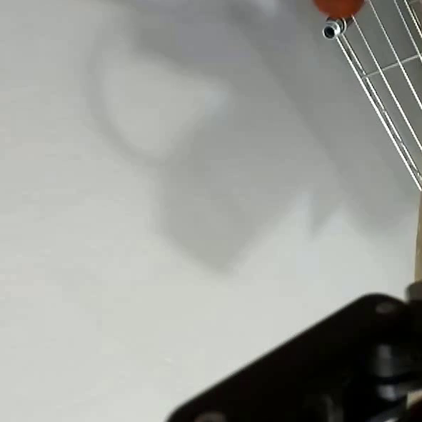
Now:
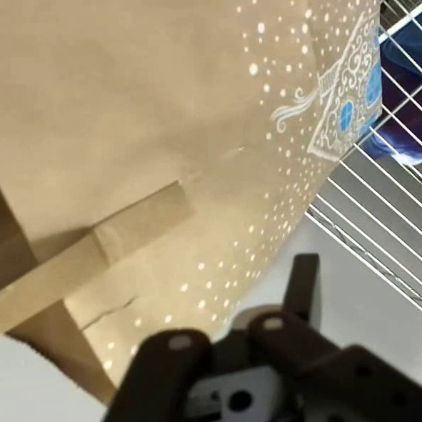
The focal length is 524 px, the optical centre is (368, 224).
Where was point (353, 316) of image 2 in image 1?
[364, 199]
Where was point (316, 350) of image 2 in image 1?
on the gripper
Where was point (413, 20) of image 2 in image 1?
out of view
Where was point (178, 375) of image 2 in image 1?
on the gripper
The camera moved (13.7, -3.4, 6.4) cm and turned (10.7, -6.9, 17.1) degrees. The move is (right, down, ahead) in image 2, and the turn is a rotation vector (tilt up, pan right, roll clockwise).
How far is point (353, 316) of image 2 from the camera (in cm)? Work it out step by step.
In image 1: (364, 199)
Lens distortion: small
Corrected for the turn = (364, 199) rotated by (-10.7, 6.9, -17.1) degrees = (434, 289)
Disparity in x = 434 - 353 = 81 px
Pixels from centre = 434 - 368 = 66 px
Depth = (focal length × move right - pixels from centre × move ahead) / disparity = (524 × 13.7 - 66 × 6.4) / 81 = (7178.8 - 422.4) / 81 = 6756.4 / 81 = 83.4 cm
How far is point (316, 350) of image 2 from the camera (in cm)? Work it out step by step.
In image 1: it moves with the camera, so can't triangulate
Depth ≈ 10.4 cm
